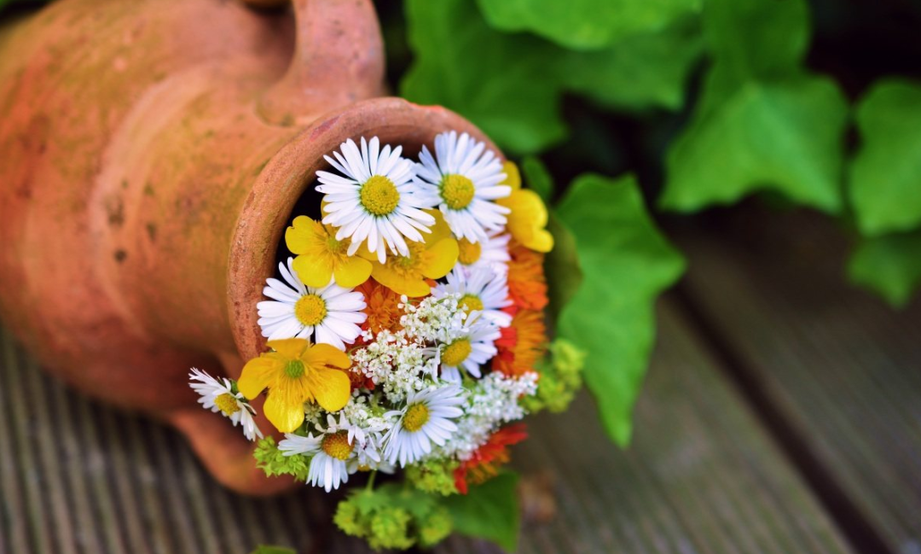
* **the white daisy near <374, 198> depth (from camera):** 21.8cm.
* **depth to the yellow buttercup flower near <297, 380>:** 21.6cm.
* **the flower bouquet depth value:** 21.9cm.
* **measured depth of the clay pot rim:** 22.3cm.
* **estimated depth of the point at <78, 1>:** 28.4cm.
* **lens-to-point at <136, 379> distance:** 28.3cm.
